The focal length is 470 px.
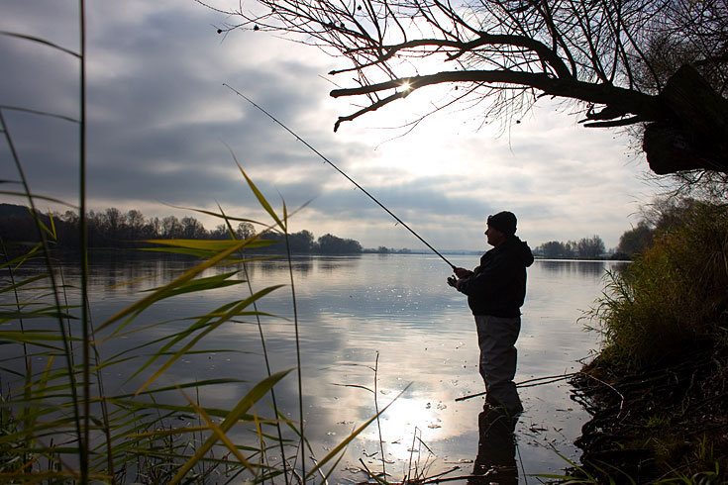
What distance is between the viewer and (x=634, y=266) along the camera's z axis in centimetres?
751

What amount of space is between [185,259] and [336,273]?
18.8 metres

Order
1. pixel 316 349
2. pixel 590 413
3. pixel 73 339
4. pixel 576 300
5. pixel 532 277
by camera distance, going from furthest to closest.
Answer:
pixel 532 277
pixel 576 300
pixel 316 349
pixel 590 413
pixel 73 339

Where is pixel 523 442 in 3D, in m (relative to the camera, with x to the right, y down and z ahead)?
(1.40, 1.76, 4.12)

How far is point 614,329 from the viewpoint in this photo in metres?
6.28

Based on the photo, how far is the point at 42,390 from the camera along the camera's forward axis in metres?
1.24

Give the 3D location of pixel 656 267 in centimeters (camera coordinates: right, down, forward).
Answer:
(420, 36, 676)

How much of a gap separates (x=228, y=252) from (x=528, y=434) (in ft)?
13.5

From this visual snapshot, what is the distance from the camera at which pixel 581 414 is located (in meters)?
4.89

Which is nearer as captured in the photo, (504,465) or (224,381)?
(224,381)

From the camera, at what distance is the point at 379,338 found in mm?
9648

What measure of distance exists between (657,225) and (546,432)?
243 inches

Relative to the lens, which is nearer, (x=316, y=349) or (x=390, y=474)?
(x=390, y=474)

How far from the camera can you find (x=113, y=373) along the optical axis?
6449mm

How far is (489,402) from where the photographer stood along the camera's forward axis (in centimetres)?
488

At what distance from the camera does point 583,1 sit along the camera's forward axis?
4.18 meters

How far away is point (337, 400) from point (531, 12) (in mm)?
4578

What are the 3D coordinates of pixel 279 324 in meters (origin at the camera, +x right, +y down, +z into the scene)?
(-2.03, 1.97, 11.34)

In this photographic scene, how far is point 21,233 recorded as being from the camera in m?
3.44

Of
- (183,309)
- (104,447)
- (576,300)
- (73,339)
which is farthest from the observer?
(576,300)

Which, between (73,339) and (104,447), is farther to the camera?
(104,447)

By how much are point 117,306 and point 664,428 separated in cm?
1242

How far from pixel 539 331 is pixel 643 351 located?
5.12 m
